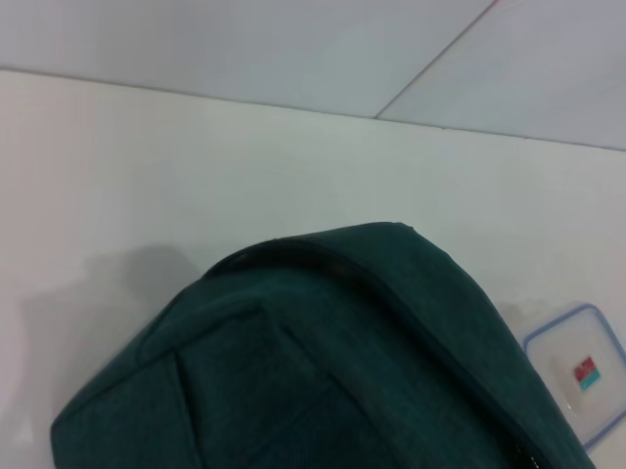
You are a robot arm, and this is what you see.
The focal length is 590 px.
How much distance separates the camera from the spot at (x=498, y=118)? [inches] ~23.8 in
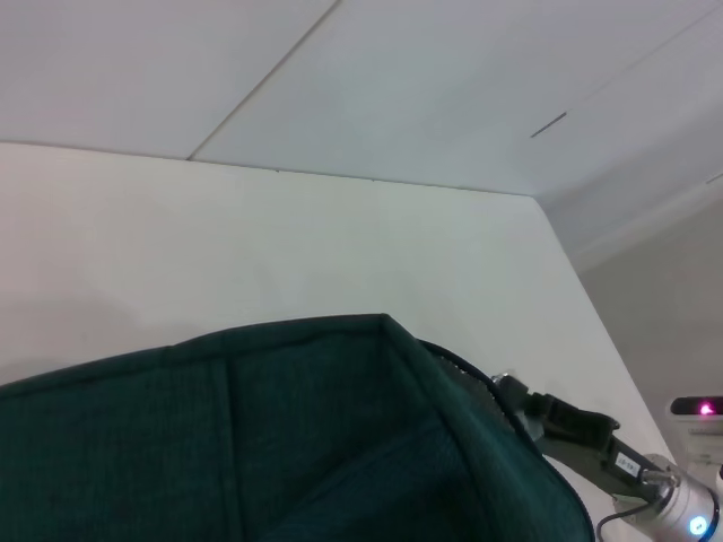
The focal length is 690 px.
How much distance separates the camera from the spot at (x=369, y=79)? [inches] ~19.8 in
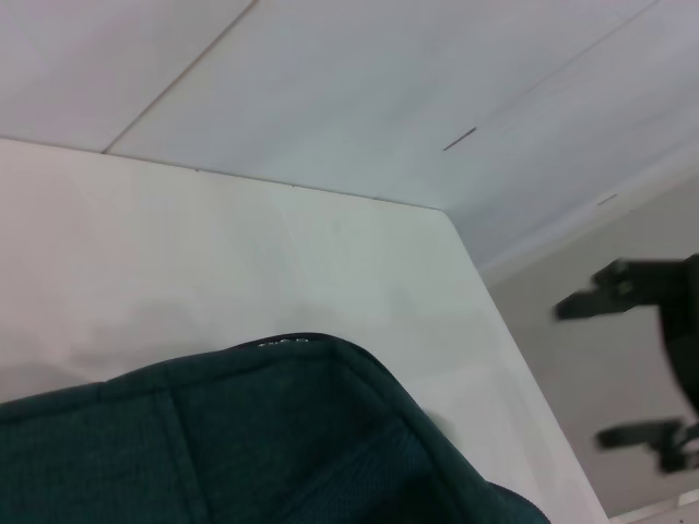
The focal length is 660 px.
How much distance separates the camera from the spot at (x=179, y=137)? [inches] ~19.7 in
